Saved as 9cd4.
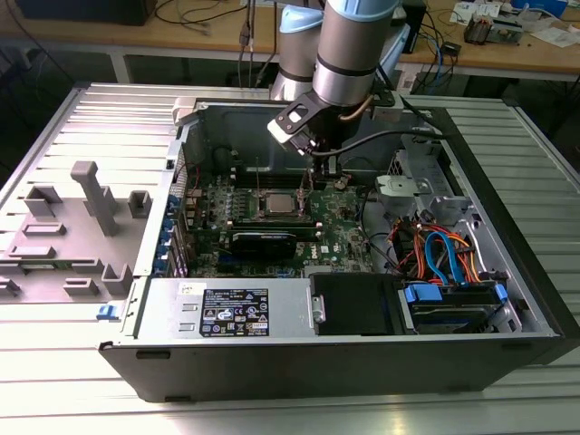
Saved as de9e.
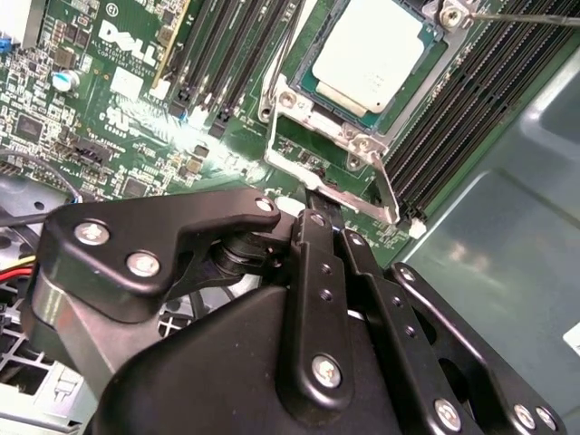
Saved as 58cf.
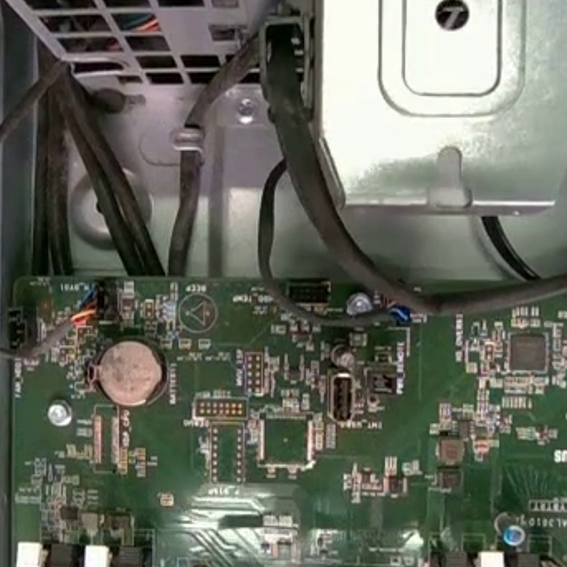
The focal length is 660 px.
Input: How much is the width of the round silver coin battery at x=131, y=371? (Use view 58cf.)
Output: ~2cm
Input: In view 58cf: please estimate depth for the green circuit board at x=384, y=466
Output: ~20cm
